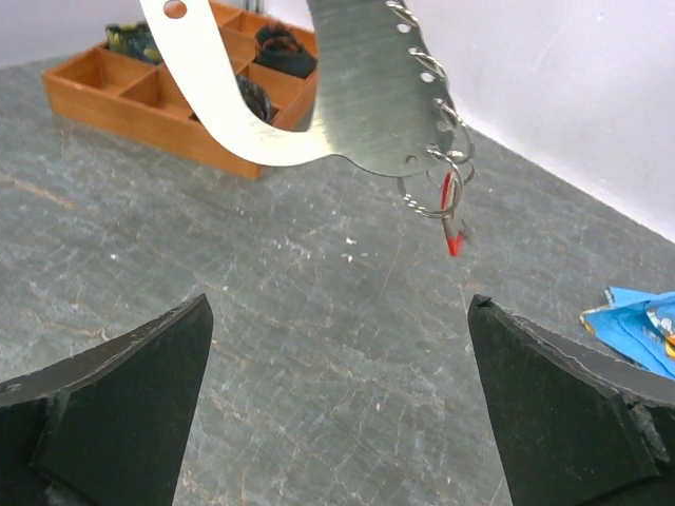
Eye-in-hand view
- what is distance of pixel (606, 421) to the camera
In millimetres, please.
- approximately 72 mm
- For this image, determine the depth of pixel (357, 395). In millimetres, please.
- approximately 363 mm
- Estimate the distance that separates pixel (227, 411) and pixel (610, 300). In millimetres, please.
- approximately 415 mm
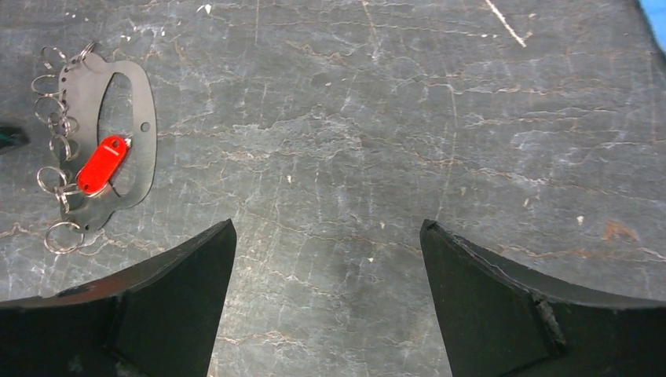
- what is distance of pixel (648, 23) to the camera
In millimetres, please.
- approximately 221 mm
- For this image, determine the depth of pixel (92, 313). In millimetres, please.
- approximately 60 mm
- Estimate the distance that separates pixel (375, 16) and pixel (648, 23). In millimetres, please.
- approximately 178 mm
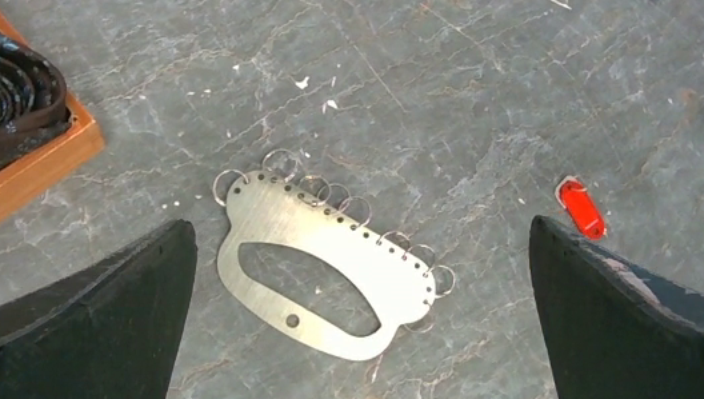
- what is distance of pixel (347, 151) to the camera
In millimetres, please.
- approximately 398 mm
- For this image, determine the depth of pixel (128, 376). In millimetres, please.
- approximately 109 mm
- Estimate the distance that separates pixel (252, 271) and pixel (282, 259). In millimetres, please.
- approximately 20 mm
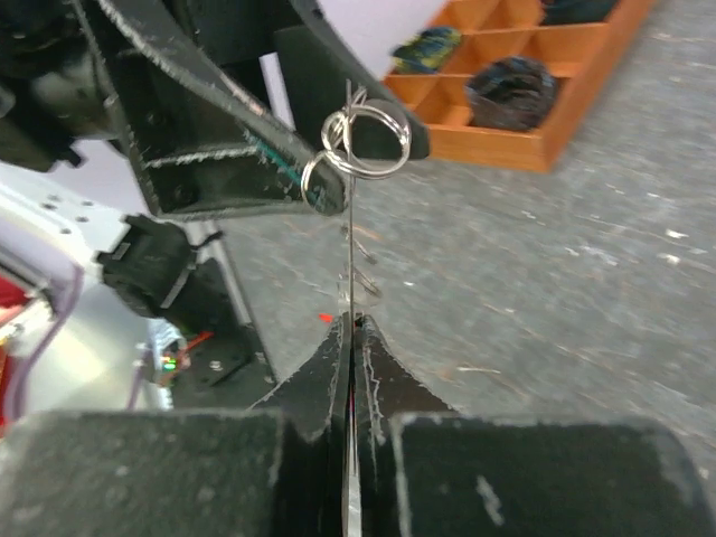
- what is distance of pixel (190, 162) to the camera
In millimetres, please.
- approximately 186 mm
- For this image, determine the depth of pixel (132, 149). In millimetres, please.
- approximately 178 mm
- Estimate the distance that separates pixel (444, 160) and pixel (186, 67). In millimetres, please.
- approximately 436 mm
